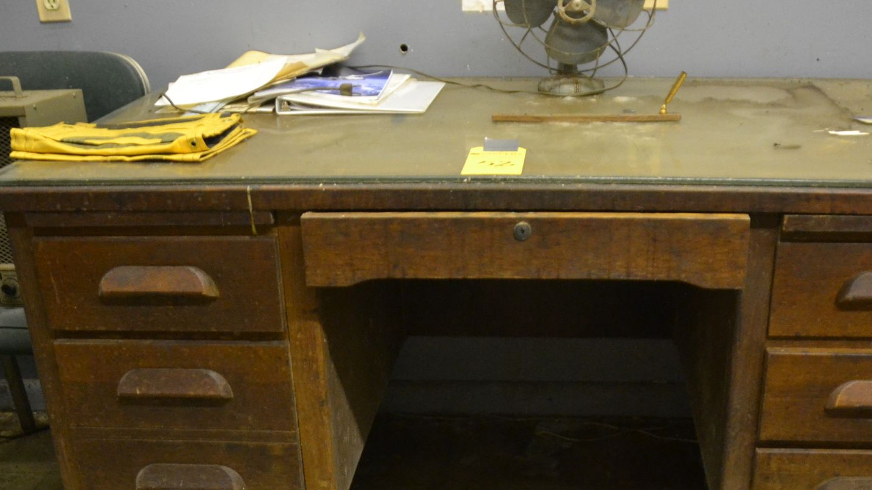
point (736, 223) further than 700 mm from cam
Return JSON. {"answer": true}
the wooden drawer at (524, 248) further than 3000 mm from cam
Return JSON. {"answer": false}
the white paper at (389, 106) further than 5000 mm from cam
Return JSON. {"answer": false}
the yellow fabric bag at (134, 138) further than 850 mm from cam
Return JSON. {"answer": true}
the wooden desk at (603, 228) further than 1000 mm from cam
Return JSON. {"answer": true}
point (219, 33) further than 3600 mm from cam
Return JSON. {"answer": false}
